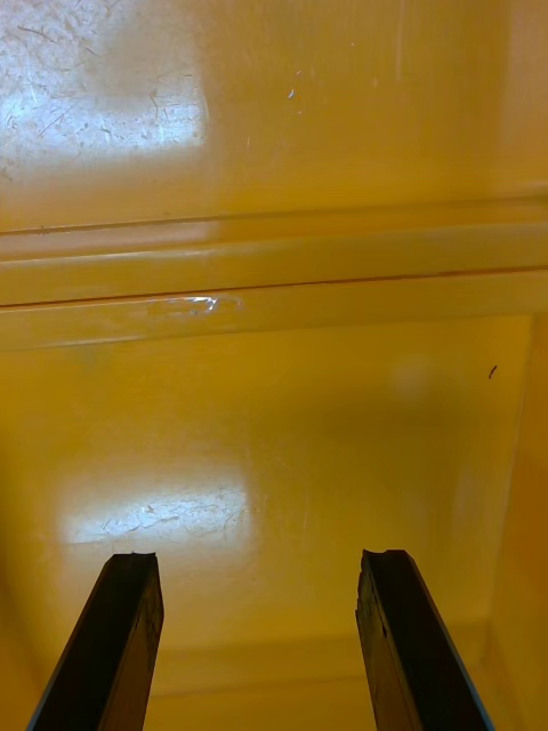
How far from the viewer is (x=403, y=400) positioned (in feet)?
0.772

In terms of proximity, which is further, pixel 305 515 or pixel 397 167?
pixel 305 515

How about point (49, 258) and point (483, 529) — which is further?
point (483, 529)

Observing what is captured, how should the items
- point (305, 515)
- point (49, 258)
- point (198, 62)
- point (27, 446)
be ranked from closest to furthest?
point (49, 258), point (198, 62), point (27, 446), point (305, 515)

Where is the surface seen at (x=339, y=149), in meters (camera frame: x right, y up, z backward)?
(0.033, 0.089, -0.194)

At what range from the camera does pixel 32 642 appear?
0.283 metres

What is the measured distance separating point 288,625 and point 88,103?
30.9 cm

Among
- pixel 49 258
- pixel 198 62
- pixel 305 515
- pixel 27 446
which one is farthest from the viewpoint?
pixel 305 515

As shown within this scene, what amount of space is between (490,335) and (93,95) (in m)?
0.213

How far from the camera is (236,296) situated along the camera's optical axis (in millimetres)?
149

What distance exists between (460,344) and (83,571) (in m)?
0.250

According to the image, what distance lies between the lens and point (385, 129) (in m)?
0.192

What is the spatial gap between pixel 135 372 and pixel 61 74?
13.2 cm

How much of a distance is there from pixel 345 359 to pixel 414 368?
0.037 metres

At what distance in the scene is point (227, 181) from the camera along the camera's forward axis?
0.197 metres

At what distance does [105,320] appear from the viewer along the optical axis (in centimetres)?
15.0

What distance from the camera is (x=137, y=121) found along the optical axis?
0.187 metres

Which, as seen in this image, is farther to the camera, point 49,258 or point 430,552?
point 430,552

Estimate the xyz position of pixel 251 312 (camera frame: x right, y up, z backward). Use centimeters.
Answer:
(-0.4, 1.4, -15.1)

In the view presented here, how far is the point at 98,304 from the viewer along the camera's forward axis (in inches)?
5.84

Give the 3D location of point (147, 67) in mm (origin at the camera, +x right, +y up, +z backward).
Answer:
(-47, 117, -181)

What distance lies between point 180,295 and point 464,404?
0.551ft

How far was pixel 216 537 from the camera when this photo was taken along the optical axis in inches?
10.25
